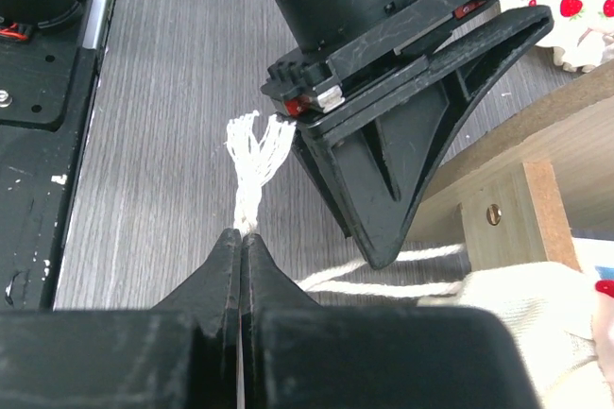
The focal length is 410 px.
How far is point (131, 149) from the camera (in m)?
0.270
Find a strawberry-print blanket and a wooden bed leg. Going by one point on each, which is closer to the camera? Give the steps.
Strawberry-print blanket: at (604, 8), depth ≈ 34.4 cm
Wooden bed leg: at (518, 232), depth ≈ 17.0 cm
Compare the depths: 17.0 < 34.4
Closer: wooden bed leg
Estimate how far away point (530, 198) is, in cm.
16.4
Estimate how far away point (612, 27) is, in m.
0.348
